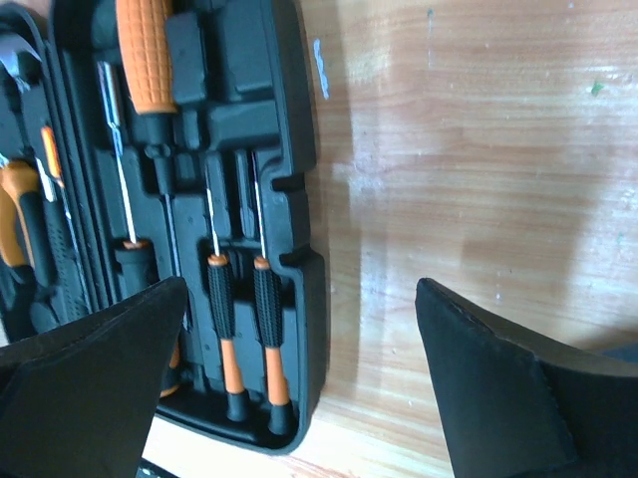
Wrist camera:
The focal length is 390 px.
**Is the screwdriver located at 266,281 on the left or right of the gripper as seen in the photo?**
Pretty sure it's left.

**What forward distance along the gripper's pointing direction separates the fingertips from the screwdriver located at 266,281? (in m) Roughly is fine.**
It's 0.02 m.

